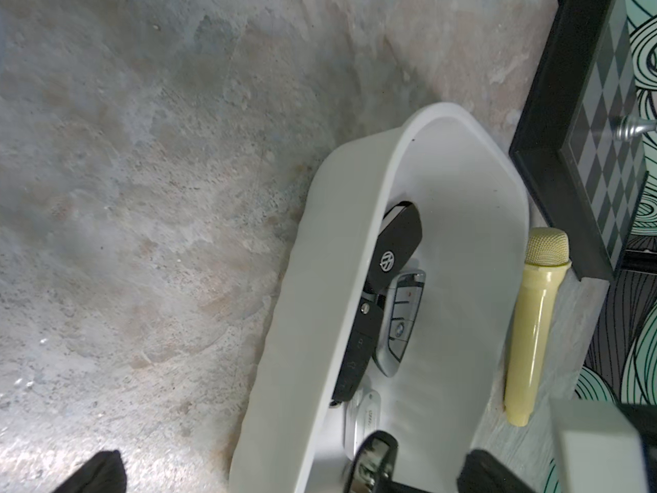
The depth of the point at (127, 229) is 134 millimeters.
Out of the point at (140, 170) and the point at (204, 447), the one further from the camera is the point at (204, 447).
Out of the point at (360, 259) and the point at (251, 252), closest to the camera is the point at (360, 259).
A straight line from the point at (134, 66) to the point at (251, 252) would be 90 millimeters long.
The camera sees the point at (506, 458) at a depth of 505 millimeters.
